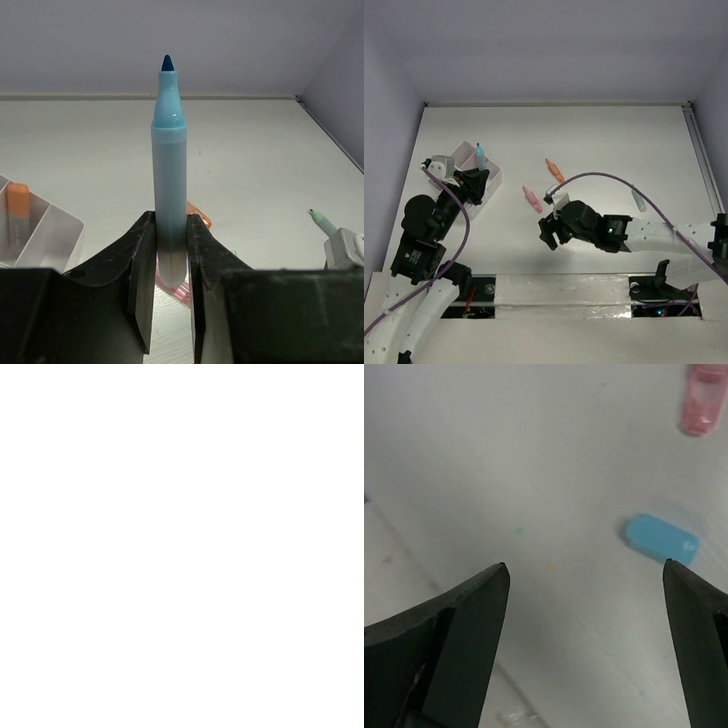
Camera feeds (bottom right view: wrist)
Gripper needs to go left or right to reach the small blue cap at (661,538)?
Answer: right
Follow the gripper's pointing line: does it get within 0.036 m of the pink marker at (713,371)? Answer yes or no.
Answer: no
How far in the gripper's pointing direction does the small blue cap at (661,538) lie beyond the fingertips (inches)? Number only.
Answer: 2.3
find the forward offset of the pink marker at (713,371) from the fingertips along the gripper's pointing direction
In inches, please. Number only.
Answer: 5.6
